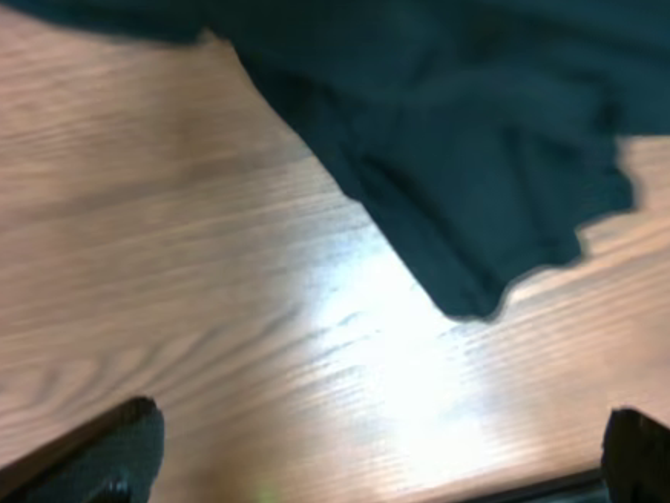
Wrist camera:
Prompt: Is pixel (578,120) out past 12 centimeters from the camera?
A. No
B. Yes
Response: B.

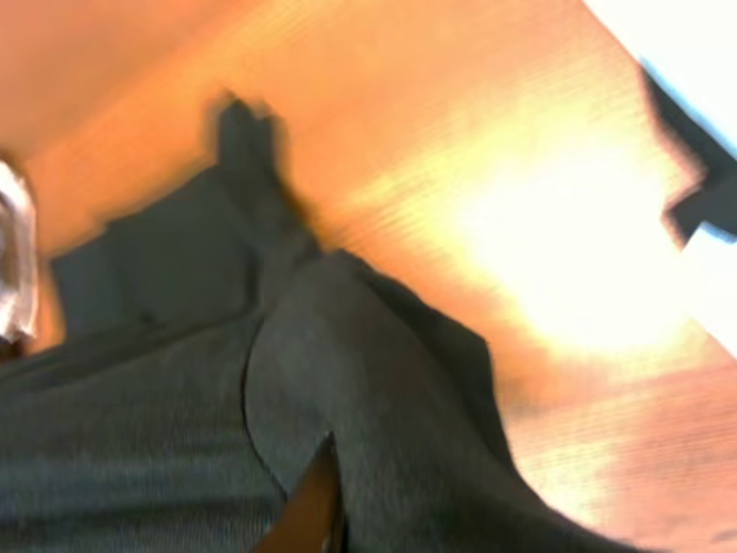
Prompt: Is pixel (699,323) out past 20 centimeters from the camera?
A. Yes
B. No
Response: A.

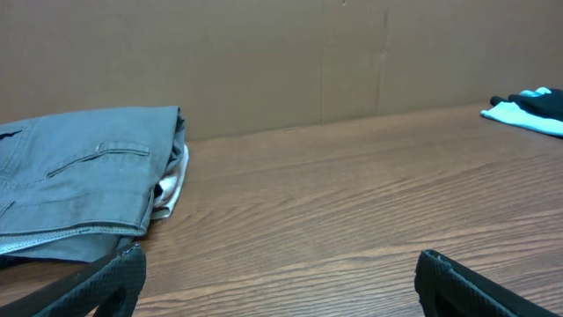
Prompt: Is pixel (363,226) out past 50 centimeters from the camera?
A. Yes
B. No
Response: B.

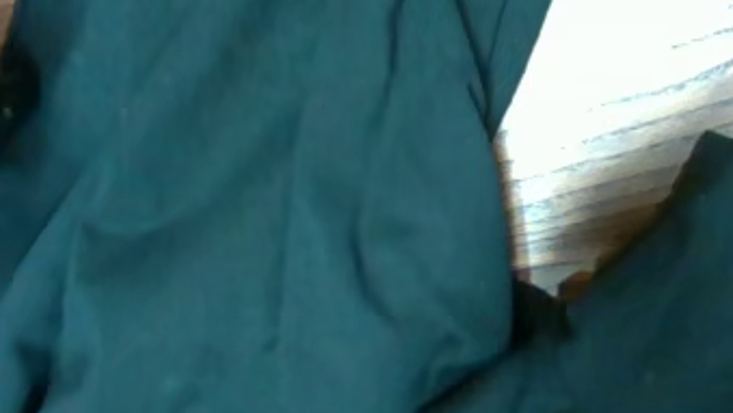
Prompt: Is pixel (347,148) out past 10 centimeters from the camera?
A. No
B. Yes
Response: B.

